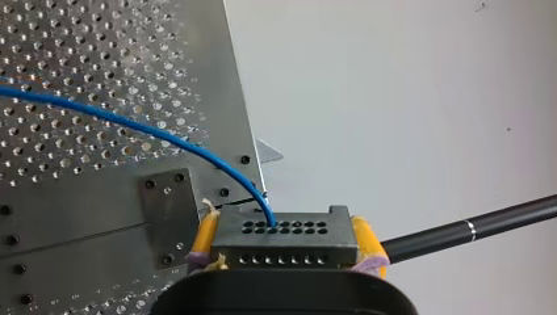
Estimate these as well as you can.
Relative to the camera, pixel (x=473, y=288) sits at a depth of 118 centimeters.
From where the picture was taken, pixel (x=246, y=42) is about 105 centimeters away.
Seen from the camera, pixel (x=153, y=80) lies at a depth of 42 centimeters.
